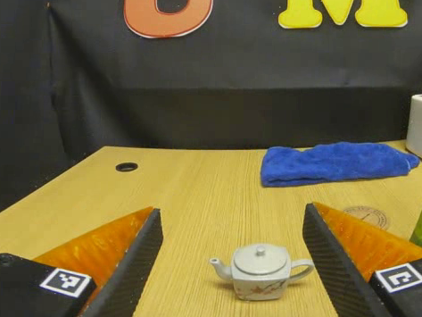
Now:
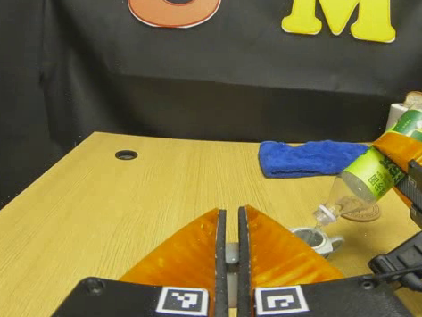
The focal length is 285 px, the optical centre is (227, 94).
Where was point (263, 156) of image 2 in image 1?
[265, 164]
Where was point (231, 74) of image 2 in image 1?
[232, 79]
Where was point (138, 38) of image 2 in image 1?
[137, 51]
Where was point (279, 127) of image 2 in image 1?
[291, 131]
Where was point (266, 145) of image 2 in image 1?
[271, 152]
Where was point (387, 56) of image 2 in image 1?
[401, 42]
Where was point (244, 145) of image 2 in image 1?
[249, 153]
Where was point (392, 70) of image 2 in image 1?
[408, 58]
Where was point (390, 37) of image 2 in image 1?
[401, 20]
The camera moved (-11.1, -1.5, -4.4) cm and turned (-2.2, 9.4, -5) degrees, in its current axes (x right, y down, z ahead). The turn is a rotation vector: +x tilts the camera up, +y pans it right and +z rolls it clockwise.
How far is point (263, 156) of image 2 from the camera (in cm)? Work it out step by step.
In image 1: (265, 164)
Lens distortion: too large to triangulate
Depth by eye ≈ 63.0 cm
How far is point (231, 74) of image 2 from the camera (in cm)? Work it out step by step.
In image 1: (232, 79)
Lens distortion: small
Corrected for the turn = (232, 79) rotated by (2.2, -9.4, 5) degrees = (187, 66)
Disparity in x = 187 − 231 = -44 px
Pixels from centre = 187 − 227 = -40 px
Depth = (focal length × move right − pixels from centre × move ahead) ÷ disparity = (285 × (-11.1) − (-40) × (-4.4)) ÷ (-44) = (-3163.5 − 176) ÷ (-44) = -3339.5 ÷ (-44) = 75.9 cm
